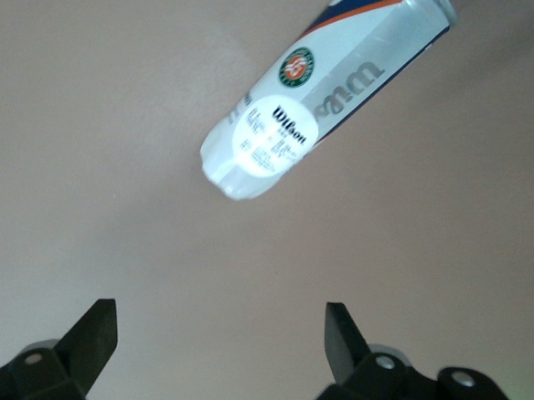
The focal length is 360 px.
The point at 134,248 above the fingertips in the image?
yes
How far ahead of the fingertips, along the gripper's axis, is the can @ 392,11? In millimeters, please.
72
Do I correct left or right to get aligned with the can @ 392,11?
right
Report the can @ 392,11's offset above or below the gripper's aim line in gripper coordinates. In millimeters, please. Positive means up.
168
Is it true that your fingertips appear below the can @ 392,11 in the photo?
yes
